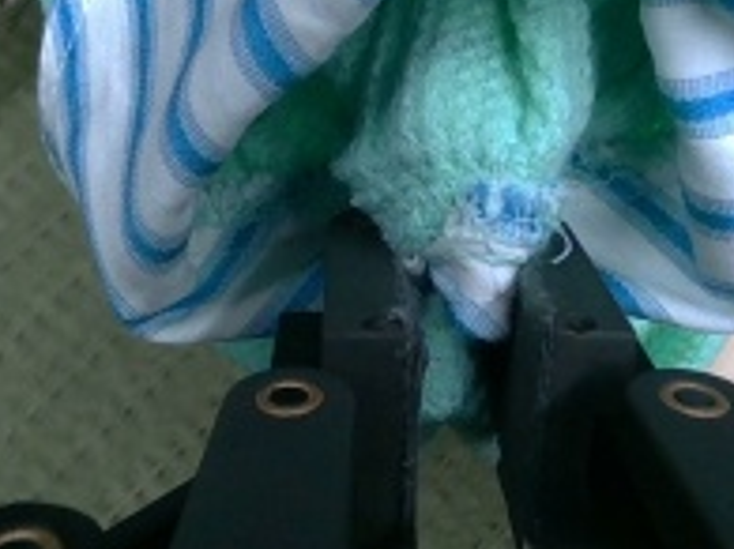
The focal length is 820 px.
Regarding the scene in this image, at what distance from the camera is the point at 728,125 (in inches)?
3.12

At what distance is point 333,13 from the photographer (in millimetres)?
74

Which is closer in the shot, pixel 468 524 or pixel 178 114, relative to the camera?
pixel 178 114

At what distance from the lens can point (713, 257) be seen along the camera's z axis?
0.090 metres

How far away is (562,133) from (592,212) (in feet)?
0.062

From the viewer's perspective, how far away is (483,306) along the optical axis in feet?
0.297

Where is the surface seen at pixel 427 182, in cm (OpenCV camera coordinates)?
(0.7, -1.0, 8.9)

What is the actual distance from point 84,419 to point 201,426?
0.143 ft

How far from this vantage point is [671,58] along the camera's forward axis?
7.7 cm

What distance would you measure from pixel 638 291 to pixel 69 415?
0.832ft

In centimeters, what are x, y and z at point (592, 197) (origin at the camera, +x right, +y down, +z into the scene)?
(2.9, -1.0, 10.3)

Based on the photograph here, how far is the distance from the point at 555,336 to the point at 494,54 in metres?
0.031

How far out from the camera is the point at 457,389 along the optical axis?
0.095m

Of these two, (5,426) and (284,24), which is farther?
(5,426)

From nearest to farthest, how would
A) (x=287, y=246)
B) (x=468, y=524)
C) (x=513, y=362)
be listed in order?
(x=513, y=362)
(x=287, y=246)
(x=468, y=524)

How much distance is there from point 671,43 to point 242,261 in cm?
5.8

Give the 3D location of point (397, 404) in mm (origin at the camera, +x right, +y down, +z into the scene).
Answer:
(3, 13, 81)

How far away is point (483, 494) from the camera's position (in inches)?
11.49

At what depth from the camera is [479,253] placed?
0.292 ft

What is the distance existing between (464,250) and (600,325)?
0.057 ft

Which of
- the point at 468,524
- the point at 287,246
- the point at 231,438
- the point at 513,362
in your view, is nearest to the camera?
the point at 231,438

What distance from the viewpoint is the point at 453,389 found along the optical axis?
0.095m
